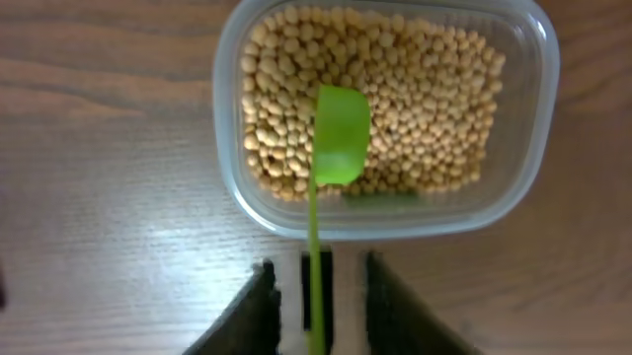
As far as I can tell, the spot at (535, 81) is 15.7 cm from the camera.
Relative to the camera, the spot at (374, 127) sits at a depth of 17.7 cm.
The spot at (34, 56) and the spot at (348, 327) differ in depth, and the closer of them is the spot at (34, 56).
Of the spot at (275, 157) and the spot at (120, 80), the camera is closer to the spot at (275, 157).
